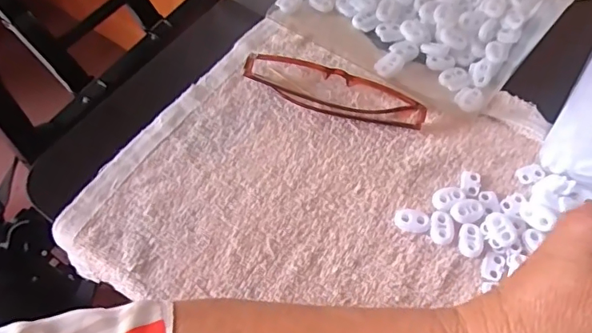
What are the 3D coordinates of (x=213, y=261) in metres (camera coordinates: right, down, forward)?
(-0.052, 0.059, 0.318)

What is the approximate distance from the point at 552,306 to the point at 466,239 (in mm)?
115

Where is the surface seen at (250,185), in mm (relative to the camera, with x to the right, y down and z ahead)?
(-31, 13, 344)

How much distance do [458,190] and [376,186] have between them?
55 mm

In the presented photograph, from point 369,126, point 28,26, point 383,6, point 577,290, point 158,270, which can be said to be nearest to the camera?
point 577,290

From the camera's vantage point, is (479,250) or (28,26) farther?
(28,26)

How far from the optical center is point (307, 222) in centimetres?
33.1

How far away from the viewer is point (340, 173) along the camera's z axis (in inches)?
13.77

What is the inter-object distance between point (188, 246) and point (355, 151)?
5.18 inches

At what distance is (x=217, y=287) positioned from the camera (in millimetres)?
310

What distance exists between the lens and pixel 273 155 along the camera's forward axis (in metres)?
0.357

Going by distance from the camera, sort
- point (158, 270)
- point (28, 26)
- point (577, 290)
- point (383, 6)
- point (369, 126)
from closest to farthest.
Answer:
point (577, 290), point (158, 270), point (369, 126), point (383, 6), point (28, 26)

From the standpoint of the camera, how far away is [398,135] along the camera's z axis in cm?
36.5

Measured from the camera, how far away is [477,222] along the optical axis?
0.326m

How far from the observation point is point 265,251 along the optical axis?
0.320m

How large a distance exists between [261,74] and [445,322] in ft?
0.774

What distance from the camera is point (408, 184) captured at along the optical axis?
0.346 m

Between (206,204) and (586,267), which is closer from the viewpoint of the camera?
(586,267)

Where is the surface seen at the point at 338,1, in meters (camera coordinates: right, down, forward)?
(0.036, -0.137, 0.420)

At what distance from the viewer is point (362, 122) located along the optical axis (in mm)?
372

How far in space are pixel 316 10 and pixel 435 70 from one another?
110 mm

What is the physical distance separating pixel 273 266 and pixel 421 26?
22.3 cm
